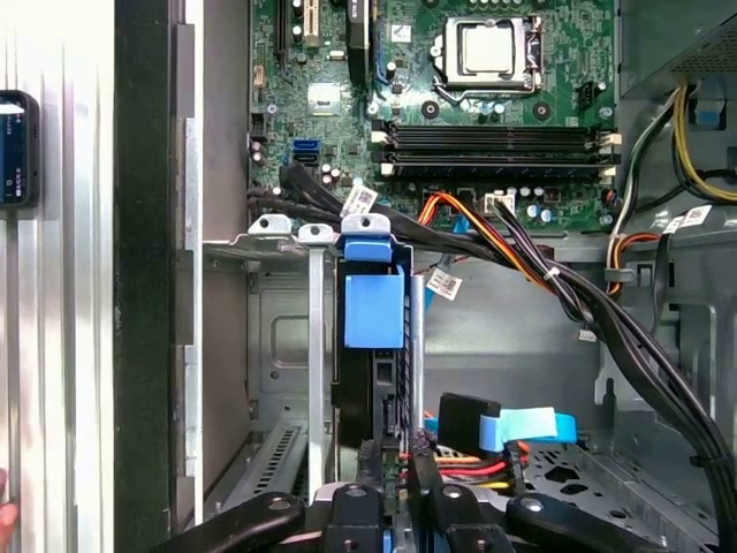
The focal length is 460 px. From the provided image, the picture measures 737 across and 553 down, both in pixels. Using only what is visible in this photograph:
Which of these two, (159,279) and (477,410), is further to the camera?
(159,279)

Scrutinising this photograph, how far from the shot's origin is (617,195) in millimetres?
305

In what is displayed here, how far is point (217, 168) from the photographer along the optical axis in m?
0.228

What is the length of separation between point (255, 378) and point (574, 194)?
0.250 metres

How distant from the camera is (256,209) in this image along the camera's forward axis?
278 mm

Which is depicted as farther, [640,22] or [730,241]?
[640,22]

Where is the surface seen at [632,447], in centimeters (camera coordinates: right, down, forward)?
(17.0, 10.7, 29.0)

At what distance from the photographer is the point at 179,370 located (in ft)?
0.492

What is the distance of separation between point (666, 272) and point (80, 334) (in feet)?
1.224

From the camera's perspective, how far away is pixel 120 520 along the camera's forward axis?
14.5 cm

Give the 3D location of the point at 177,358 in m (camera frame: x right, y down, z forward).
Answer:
(-0.063, 0.026, 0.150)

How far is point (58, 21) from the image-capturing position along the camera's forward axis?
1.044ft

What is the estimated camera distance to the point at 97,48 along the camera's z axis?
319mm

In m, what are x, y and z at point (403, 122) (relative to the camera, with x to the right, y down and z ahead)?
(0.023, -0.105, 0.302)

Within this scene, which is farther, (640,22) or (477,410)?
(640,22)

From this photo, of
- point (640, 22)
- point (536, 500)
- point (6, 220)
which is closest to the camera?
point (536, 500)

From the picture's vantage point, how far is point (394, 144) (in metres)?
0.291

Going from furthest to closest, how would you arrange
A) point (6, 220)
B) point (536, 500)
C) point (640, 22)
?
point (6, 220) > point (640, 22) > point (536, 500)

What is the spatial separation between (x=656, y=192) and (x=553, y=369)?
0.141m

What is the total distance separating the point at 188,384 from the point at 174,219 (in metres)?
0.055

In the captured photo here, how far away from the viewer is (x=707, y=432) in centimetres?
19.1

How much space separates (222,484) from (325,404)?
93mm

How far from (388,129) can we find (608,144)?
5.56 inches
